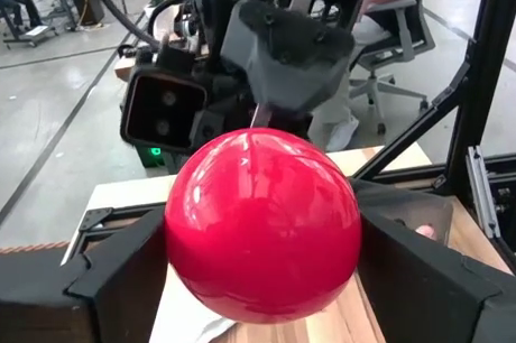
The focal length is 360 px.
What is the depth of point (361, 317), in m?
0.521
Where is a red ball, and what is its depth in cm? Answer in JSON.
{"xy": [263, 222], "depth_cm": 9.0}
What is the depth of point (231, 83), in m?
0.224
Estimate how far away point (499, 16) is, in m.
0.461
